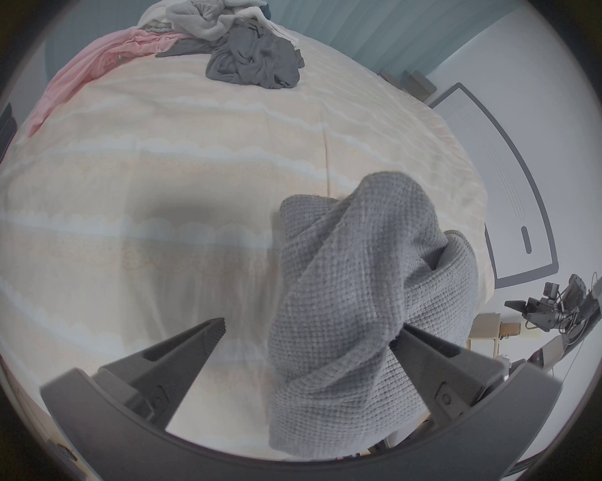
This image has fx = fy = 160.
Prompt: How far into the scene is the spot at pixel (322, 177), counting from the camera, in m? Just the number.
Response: 0.162

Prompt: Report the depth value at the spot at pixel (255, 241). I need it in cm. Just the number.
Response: 11.6

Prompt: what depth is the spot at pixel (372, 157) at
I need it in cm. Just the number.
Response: 22.1

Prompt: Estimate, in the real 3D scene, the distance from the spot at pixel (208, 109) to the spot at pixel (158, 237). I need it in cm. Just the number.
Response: 14.4

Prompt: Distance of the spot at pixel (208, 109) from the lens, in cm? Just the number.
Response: 13.0

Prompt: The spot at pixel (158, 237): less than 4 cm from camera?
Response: No.

